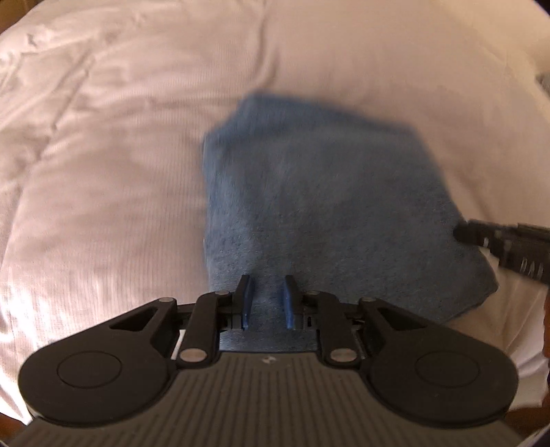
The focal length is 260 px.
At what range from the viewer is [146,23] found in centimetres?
34.7

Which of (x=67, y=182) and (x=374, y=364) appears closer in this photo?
(x=374, y=364)

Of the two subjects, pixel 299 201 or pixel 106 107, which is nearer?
pixel 299 201

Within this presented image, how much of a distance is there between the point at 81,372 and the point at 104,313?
0.146 m

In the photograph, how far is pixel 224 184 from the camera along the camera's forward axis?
186 millimetres

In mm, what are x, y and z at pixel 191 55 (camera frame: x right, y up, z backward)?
(-119, 243, -312)

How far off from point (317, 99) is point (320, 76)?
0.131ft

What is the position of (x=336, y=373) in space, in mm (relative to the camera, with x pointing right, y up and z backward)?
(16, -38, -54)

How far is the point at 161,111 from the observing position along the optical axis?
265 mm

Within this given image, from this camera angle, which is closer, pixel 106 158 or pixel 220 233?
pixel 220 233

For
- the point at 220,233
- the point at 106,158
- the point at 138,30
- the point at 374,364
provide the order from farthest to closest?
1. the point at 138,30
2. the point at 106,158
3. the point at 220,233
4. the point at 374,364

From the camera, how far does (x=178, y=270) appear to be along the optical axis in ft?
0.622

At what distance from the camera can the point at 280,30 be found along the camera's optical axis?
333mm

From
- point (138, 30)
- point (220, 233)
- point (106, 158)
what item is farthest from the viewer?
point (138, 30)

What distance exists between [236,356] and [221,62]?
14.47 inches

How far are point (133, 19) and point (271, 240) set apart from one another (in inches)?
21.86

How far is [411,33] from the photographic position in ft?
1.103

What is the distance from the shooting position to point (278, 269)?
6.15 inches

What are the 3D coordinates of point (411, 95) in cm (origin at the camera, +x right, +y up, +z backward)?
(20.4, 18.1, -30.3)

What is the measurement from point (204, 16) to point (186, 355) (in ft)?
1.762

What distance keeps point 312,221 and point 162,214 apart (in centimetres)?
12.9

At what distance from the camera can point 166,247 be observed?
0.643ft

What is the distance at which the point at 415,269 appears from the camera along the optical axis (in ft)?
0.506
